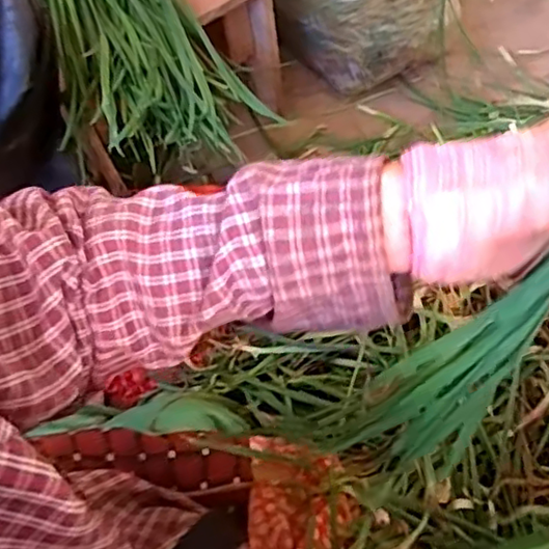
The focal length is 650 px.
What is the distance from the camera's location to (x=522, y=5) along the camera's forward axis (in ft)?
3.651

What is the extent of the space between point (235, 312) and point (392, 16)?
26.62 inches

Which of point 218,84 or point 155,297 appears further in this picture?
point 218,84

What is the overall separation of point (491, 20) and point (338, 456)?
88.2 centimetres

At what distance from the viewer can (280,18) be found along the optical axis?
0.992 metres

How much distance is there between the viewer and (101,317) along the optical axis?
34.5 cm

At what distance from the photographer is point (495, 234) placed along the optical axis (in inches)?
10.80

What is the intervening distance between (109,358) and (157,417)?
0.264 metres

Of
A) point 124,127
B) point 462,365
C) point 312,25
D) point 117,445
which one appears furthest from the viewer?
point 312,25

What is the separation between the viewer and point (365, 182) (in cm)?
29.3

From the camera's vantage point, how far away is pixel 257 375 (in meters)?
0.740

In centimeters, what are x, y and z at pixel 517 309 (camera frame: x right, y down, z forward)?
(12.0, 1.7, 31.3)

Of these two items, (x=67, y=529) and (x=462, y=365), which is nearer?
(x=67, y=529)

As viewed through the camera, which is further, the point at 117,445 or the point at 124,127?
the point at 124,127

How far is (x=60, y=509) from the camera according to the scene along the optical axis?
28.0 cm

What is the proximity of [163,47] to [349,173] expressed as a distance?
475 millimetres

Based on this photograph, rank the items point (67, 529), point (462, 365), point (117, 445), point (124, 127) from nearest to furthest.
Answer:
point (67, 529)
point (462, 365)
point (117, 445)
point (124, 127)

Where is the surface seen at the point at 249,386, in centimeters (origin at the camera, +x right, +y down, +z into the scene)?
(-2.6, 12.2, 73.9)

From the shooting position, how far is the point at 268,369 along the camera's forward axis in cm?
73.5

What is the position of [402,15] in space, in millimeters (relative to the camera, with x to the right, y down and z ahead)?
(180, -368, 876)

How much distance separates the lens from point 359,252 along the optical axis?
302 millimetres

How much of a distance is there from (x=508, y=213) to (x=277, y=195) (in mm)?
106

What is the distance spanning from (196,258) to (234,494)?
0.833ft
